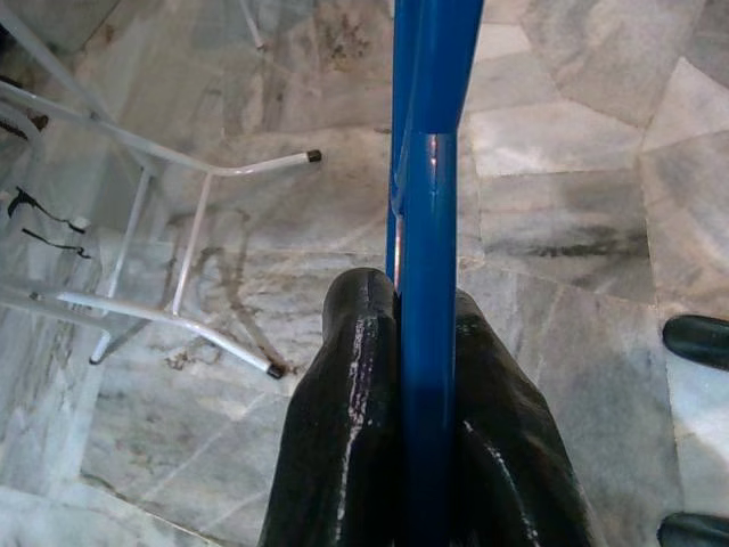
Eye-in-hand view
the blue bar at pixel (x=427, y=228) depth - 6.1 cm
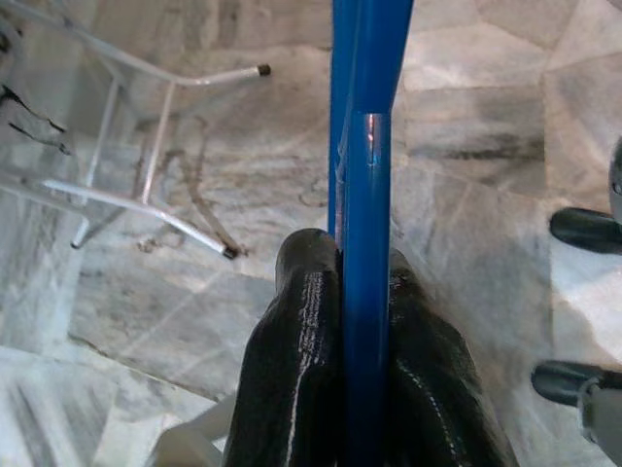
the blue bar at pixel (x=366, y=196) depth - 6.1 cm
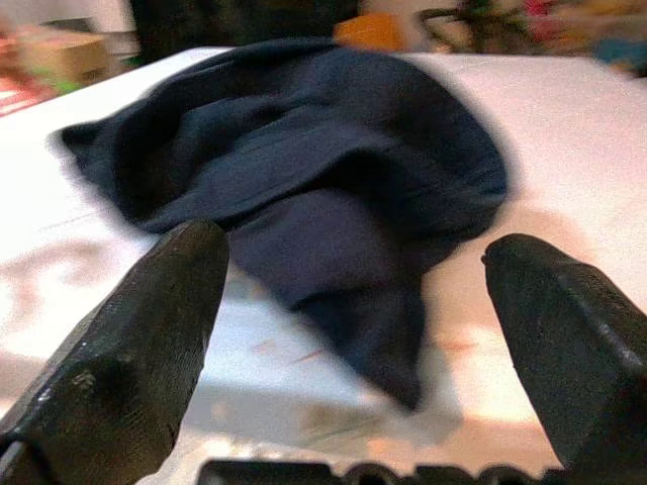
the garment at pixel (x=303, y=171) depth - 16.5 cm
